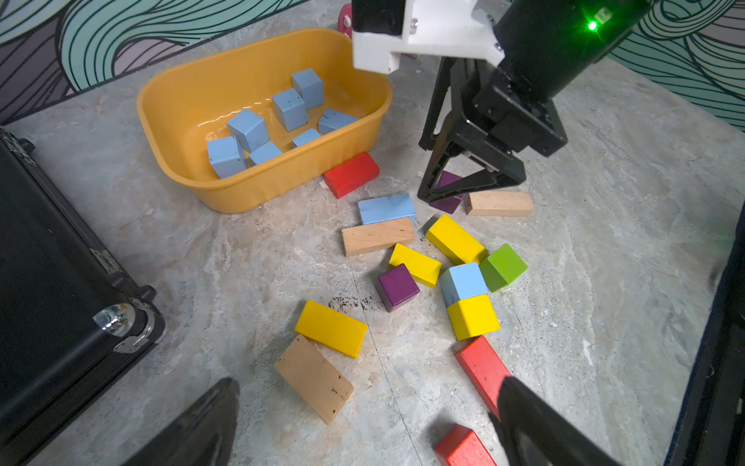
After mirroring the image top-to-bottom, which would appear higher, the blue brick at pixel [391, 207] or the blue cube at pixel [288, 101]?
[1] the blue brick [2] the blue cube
1
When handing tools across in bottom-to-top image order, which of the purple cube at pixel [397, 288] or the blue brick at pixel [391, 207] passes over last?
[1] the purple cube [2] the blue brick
2
